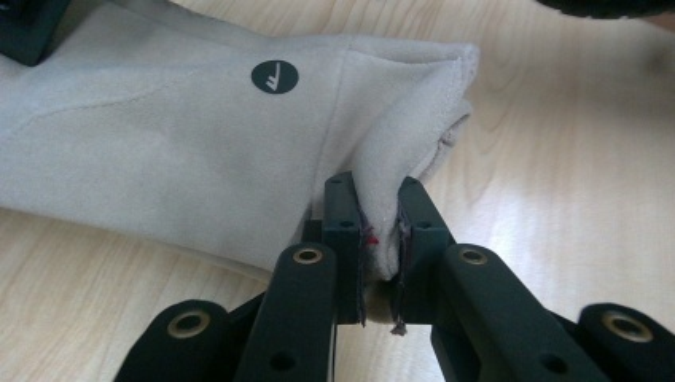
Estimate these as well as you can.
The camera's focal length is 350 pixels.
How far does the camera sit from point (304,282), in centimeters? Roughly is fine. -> 6 cm
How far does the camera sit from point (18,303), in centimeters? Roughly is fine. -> 15 cm
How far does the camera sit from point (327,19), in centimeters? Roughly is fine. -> 22 cm
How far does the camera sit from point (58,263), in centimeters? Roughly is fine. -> 15 cm
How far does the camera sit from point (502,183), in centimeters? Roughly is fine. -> 17 cm
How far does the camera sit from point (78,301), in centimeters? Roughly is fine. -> 15 cm
